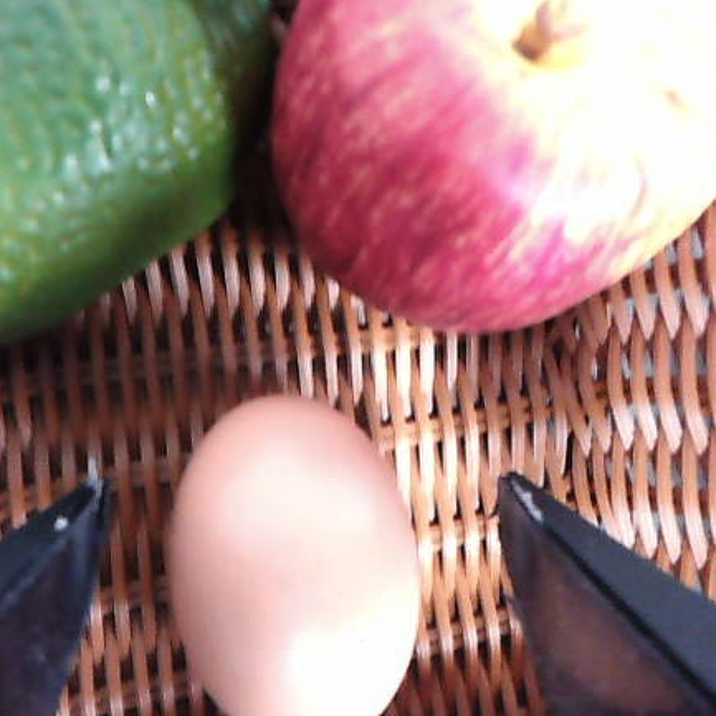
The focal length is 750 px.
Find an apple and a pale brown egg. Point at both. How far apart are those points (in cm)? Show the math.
Apple: pixel (515, 103), depth: about 9.4 cm
Pale brown egg: pixel (291, 541), depth: about 12.1 cm
Difference in the image plane: about 6.9 cm
Depth difference = 12.1 - 9.4 = 2.7 cm
Distance = sqrt(difference in the image plane^2 + depth difference^2) = sqrt(6.9^2 + 2.7^2) = 7.4 cm
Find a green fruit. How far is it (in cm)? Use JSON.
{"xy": [33, 128], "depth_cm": 10.1}
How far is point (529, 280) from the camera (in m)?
0.10
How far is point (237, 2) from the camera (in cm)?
12.1
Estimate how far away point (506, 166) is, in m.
0.09
